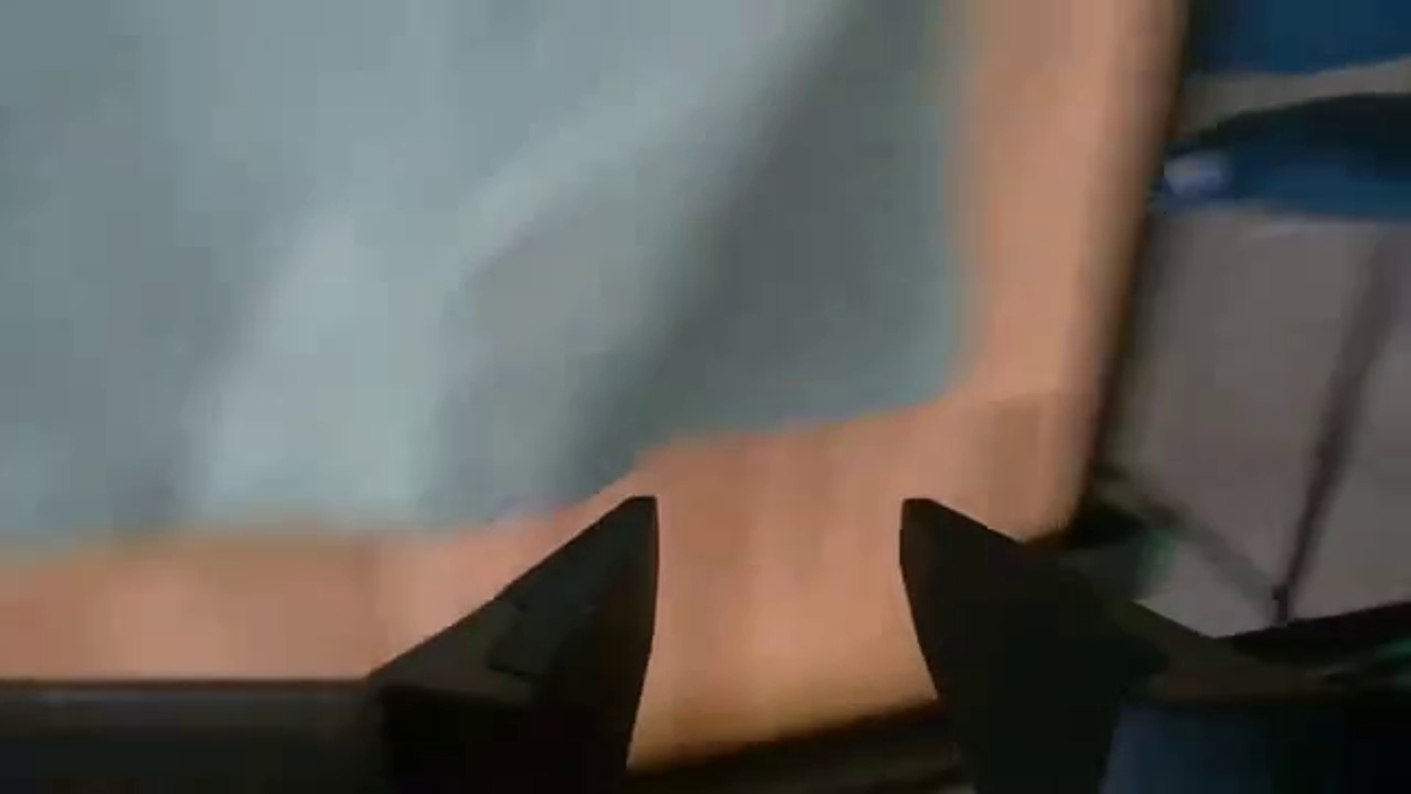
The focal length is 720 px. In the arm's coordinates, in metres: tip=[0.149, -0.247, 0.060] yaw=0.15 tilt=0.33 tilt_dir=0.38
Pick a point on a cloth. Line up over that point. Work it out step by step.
Cloth: at (437, 245)
Spot straight below the gripper: (668, 414)
Gap right in the picture ≈ -0.047 m
Gap up in the picture ≈ 0.041 m
Picture right, in the arm's axes = (cos(yaw), sin(yaw)) = (cos(0.15), sin(0.15)) = (0.989, 0.149)
Picture up, in the arm's axes = (-sin(yaw), cos(yaw)) = (-0.149, 0.989)
Move = gap right × picture right + gap up × picture up = -0.047 × (0.989, 0.149) + 0.041 × (-0.149, 0.989) = (-0.053, 0.034) m
Goal = tip + move = (0.149, -0.247) + (-0.053, 0.034) = (0.096, -0.213) m
Distance to move = √((-0.053)² + 0.034²) = 0.063 m
Lined up before the move (within 0.02 m)? 0.063 ≥ 0.02, so no
